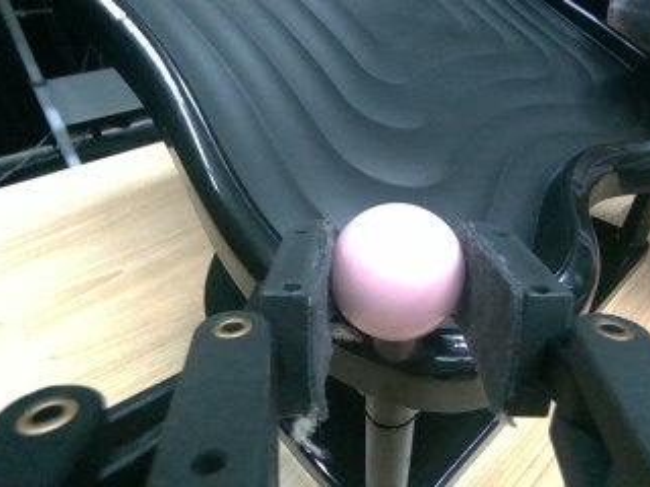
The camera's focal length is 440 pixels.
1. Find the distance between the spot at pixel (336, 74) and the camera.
196 millimetres
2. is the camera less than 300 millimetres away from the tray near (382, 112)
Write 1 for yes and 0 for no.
1
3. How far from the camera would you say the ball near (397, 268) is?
87 millimetres
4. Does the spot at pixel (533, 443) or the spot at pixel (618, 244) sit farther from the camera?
the spot at pixel (618, 244)
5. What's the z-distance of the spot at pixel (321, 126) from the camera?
178 millimetres
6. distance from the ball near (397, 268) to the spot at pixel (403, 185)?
88 millimetres
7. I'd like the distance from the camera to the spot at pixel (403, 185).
170 millimetres
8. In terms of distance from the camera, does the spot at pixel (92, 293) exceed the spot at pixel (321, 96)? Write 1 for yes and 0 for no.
1
